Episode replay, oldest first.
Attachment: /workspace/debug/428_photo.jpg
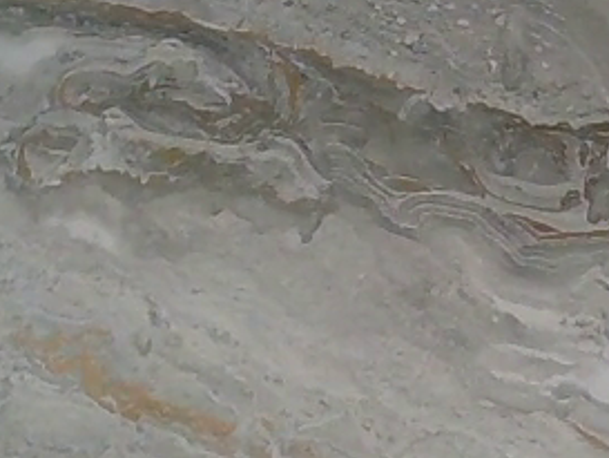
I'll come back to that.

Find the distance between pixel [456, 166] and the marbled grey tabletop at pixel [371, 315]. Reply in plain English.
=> Looks like 2.5 inches.
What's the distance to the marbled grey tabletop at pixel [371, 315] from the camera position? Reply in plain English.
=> It's 11.8 inches away.
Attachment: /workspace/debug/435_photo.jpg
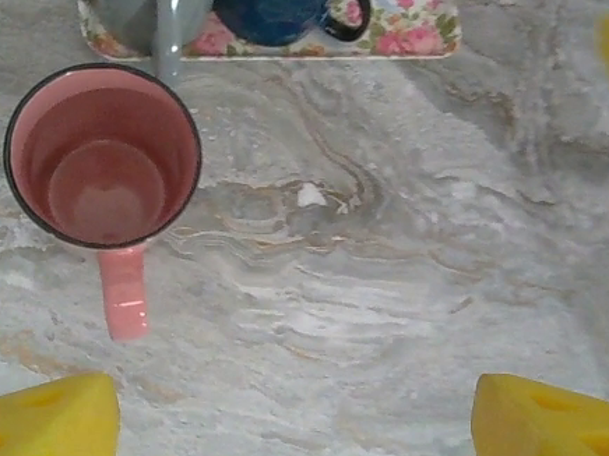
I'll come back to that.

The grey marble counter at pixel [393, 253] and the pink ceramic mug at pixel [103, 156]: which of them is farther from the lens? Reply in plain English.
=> The grey marble counter, I'd say.
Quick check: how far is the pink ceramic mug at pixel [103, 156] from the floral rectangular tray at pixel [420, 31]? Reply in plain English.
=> They're about 10.9 inches apart.
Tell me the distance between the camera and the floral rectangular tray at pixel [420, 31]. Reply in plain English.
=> 17.8 inches, roughly.
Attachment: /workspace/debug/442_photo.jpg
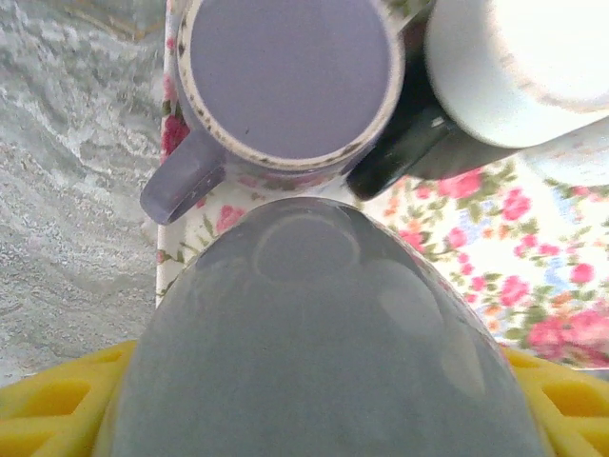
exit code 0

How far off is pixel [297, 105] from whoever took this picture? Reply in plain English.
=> 4.8 inches or so.
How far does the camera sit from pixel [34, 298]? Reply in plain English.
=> I'd estimate 7.7 inches.
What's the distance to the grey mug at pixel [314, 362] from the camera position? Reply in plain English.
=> 2.2 inches, roughly.
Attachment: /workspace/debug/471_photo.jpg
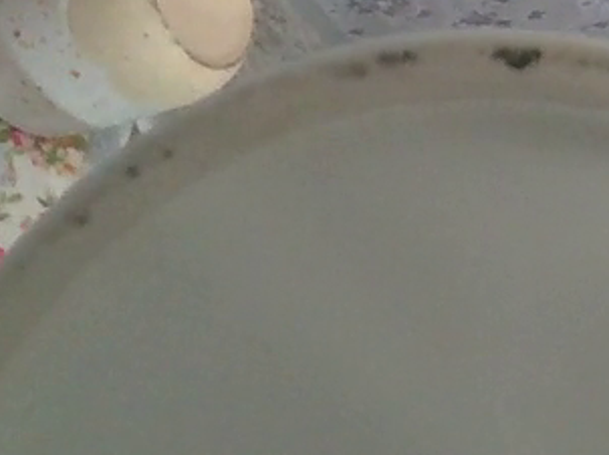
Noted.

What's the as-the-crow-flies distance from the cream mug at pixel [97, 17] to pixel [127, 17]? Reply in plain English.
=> About 0.4 inches, straight-line.
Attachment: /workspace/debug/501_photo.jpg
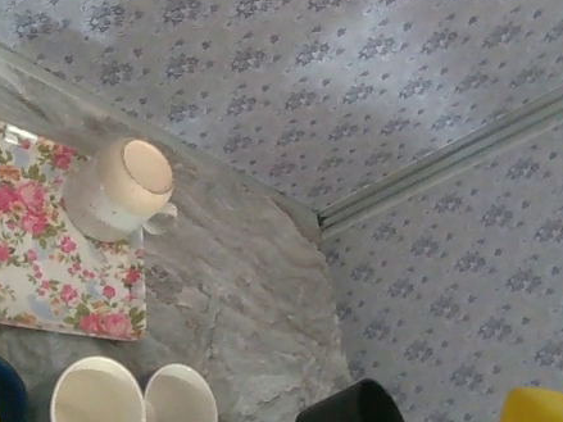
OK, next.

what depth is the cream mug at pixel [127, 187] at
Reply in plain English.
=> 19.4 inches.
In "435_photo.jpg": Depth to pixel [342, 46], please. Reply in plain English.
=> 16.7 inches or so.
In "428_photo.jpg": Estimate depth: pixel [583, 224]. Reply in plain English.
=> It's about 12.7 inches away.
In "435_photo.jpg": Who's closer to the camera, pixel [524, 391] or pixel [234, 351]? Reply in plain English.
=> Looks like pixel [524, 391].
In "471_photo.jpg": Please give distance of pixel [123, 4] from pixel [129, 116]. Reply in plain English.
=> Roughly 2.3 inches in a straight line.
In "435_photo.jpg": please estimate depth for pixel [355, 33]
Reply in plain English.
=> Around 15.8 inches.
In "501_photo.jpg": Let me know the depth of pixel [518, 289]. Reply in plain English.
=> Somewhere near 31.7 inches.
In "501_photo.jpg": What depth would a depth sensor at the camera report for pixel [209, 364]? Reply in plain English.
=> The camera is 23.8 inches from pixel [209, 364].
